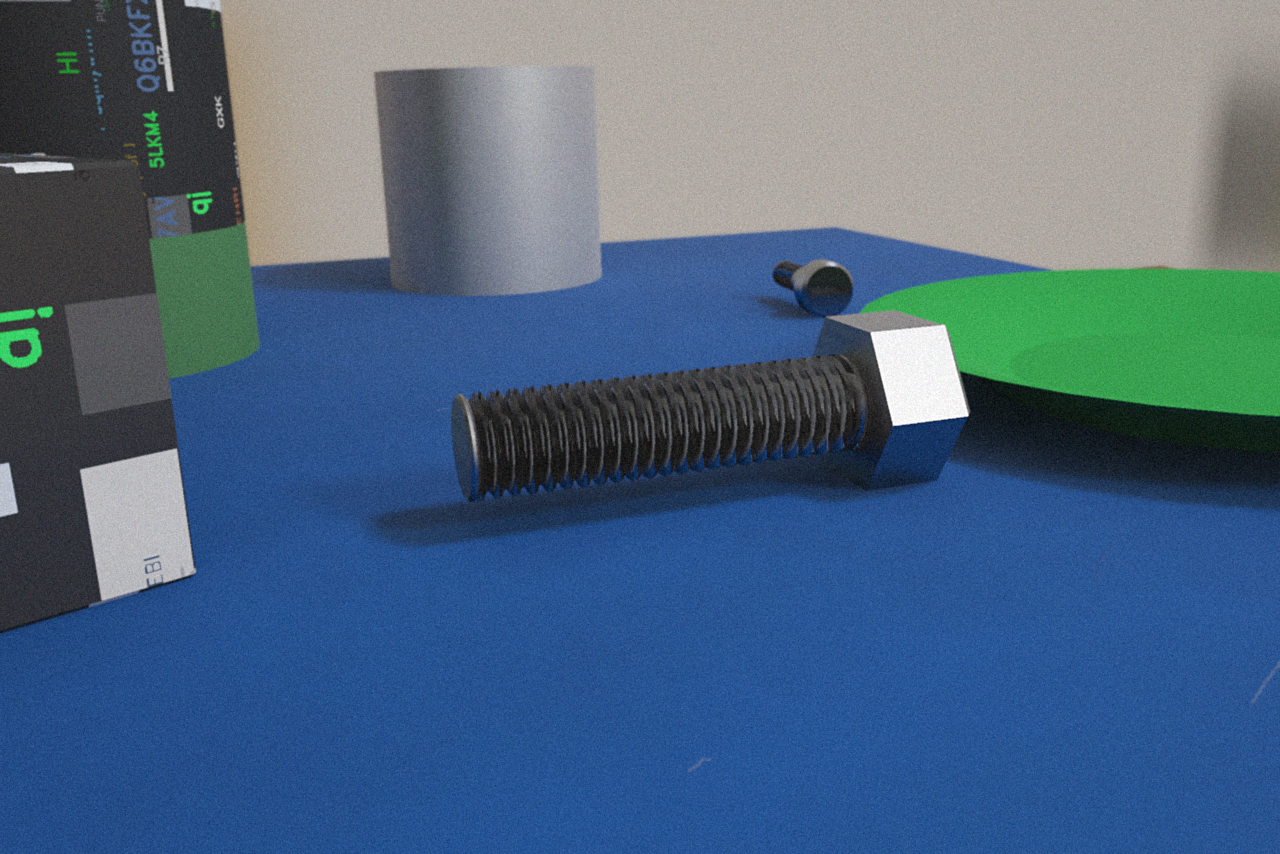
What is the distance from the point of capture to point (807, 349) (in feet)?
1.145

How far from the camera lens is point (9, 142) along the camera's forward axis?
30.3cm

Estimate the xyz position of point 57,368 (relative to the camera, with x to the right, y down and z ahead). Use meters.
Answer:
(-0.086, -0.009, 0.171)

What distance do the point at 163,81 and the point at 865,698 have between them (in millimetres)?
266

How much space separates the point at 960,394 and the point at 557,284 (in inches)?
10.74

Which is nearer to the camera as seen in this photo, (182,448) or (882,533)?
(882,533)

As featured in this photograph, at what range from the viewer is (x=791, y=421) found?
0.217 m

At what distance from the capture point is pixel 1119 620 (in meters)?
0.168

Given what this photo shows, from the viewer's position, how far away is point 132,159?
0.315m

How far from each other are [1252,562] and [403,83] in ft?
1.170

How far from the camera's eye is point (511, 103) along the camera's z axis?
0.442 metres

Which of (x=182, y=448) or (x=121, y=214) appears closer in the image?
(x=121, y=214)

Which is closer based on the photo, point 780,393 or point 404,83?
point 780,393

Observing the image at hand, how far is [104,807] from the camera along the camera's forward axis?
0.129 metres

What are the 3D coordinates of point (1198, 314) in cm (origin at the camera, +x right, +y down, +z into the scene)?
(16.6, -3.3, 34.5)

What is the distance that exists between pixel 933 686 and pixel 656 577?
52 mm

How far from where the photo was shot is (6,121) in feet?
0.989

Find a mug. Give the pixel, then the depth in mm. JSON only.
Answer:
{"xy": [490, 178], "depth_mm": 447}
